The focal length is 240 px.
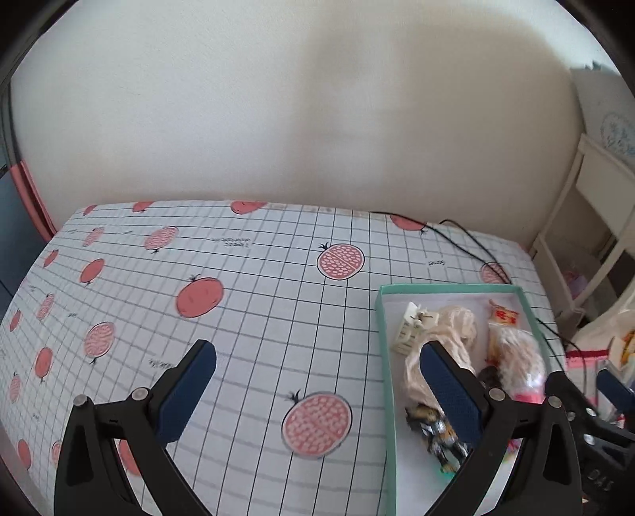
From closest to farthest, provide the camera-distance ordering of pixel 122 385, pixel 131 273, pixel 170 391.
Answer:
pixel 170 391 < pixel 122 385 < pixel 131 273

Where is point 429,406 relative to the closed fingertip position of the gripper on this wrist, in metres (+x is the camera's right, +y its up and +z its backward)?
(0.097, -0.079, -0.039)

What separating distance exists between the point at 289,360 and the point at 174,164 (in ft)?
1.680

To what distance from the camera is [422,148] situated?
365 millimetres

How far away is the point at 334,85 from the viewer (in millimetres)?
313

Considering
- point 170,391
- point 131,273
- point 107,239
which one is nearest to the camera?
point 170,391

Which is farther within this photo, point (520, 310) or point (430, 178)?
point (430, 178)

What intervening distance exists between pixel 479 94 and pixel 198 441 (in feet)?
2.011

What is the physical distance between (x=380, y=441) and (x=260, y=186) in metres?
0.487

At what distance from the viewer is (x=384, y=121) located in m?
0.346

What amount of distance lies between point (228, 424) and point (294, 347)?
0.110 meters

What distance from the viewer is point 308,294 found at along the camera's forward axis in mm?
300

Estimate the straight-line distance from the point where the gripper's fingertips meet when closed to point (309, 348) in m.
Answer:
0.131

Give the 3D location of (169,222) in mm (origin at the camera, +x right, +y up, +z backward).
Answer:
(-286, 98, -405)

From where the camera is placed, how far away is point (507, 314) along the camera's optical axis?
24.0cm

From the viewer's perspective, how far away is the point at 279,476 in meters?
0.163

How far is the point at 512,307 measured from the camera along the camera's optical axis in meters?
0.271

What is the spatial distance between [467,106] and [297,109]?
29.7 cm

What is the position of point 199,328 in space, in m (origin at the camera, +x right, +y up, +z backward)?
(-0.141, -0.067, -0.265)

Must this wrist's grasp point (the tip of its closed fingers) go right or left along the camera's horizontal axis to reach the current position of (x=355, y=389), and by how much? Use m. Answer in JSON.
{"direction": "right", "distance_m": 0.039}

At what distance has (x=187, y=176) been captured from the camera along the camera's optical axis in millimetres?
485

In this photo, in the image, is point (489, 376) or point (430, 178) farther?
point (430, 178)

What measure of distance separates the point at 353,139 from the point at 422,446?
1.489ft

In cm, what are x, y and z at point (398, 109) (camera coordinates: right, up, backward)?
(13.7, 27.2, -32.3)

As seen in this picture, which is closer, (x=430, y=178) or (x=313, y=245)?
(x=313, y=245)

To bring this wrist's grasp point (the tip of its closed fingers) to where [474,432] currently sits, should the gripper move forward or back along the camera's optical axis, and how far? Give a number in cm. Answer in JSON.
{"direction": "back", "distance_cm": 7.7}

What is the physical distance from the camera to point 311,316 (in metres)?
0.279
